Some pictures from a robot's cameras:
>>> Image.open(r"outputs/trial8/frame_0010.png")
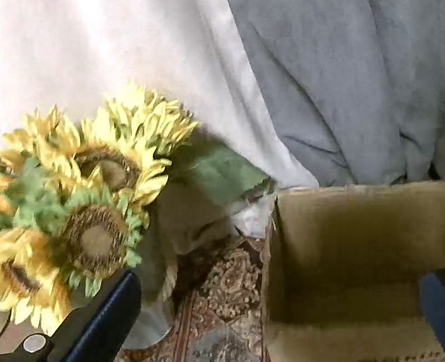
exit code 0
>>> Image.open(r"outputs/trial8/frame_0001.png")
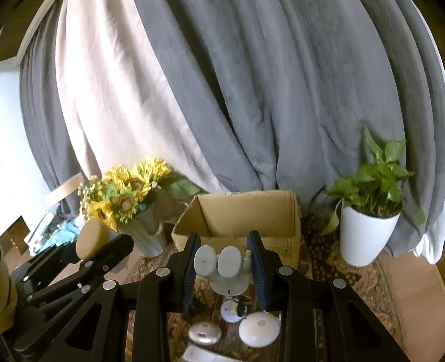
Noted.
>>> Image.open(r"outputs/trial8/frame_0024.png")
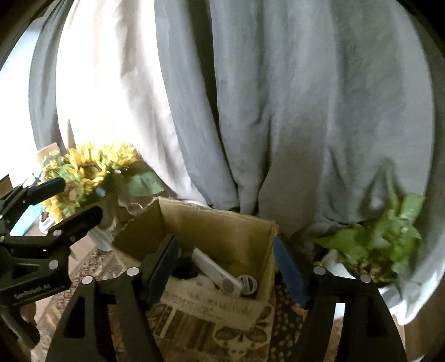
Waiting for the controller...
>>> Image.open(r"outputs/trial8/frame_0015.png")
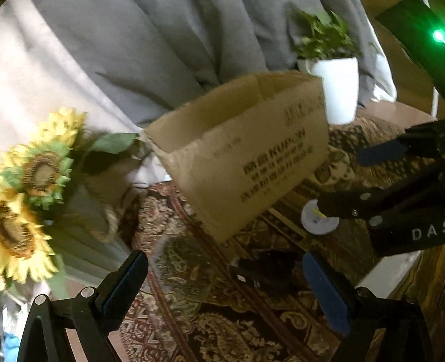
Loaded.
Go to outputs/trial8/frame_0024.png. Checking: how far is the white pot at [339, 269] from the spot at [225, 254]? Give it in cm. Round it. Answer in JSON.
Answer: {"value_cm": 23}
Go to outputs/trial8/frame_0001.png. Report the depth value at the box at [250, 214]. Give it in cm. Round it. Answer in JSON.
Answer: {"value_cm": 43}
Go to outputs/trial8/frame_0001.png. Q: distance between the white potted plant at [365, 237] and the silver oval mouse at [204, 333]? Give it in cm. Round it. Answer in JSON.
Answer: {"value_cm": 34}
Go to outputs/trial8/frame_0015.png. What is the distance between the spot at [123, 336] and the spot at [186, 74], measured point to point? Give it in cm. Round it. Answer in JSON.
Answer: {"value_cm": 44}
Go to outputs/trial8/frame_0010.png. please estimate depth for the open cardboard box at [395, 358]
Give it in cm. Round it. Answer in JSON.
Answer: {"value_cm": 21}
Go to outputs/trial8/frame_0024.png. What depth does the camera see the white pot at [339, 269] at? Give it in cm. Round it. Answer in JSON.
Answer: {"value_cm": 18}
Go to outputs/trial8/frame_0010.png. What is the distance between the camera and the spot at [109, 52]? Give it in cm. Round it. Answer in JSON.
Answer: {"value_cm": 34}
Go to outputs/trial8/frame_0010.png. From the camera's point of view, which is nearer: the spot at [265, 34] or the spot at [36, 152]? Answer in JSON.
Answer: {"value": "spot at [36, 152]"}
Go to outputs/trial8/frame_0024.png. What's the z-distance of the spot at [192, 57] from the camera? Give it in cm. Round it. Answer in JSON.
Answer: {"value_cm": 20}
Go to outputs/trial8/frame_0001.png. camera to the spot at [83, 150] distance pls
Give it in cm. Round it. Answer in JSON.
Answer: {"value_cm": 56}
